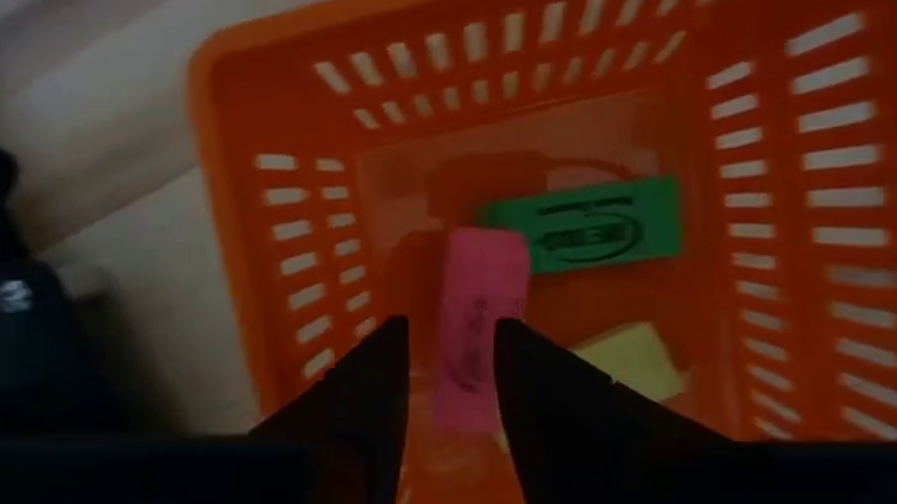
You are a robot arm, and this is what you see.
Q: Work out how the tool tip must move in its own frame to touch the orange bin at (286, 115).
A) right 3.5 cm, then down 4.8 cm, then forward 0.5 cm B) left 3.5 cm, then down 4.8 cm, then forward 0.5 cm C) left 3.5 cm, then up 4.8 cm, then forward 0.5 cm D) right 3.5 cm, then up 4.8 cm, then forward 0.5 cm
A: C
